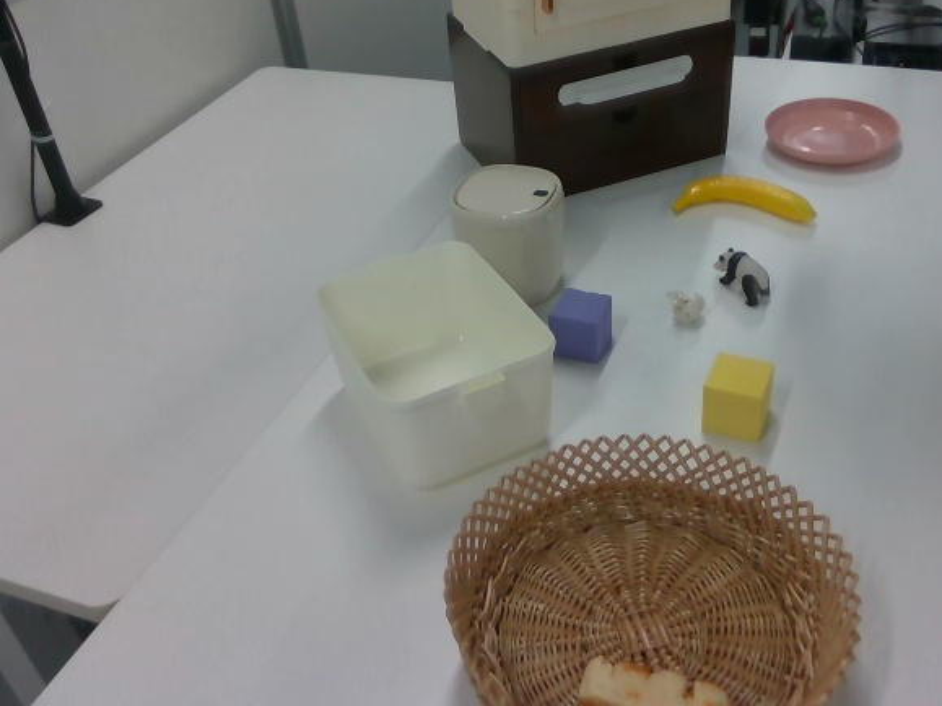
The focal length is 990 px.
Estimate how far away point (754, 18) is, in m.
1.059
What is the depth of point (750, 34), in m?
1.095
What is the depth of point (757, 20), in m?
1.058
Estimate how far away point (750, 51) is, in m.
1.106
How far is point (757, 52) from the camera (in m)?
1.099
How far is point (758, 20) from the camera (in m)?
1.057
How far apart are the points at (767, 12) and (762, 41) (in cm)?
4.4
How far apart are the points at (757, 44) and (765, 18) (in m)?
0.042
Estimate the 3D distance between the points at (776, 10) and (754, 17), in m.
0.121
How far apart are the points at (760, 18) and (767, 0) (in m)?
0.020
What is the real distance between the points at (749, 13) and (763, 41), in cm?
4.3
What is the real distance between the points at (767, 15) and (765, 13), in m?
0.002
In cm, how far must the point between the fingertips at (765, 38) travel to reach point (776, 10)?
4.7
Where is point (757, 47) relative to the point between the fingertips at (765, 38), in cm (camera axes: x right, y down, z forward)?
-2.0, 2.4, -4.6
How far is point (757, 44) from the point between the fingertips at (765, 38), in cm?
5.8
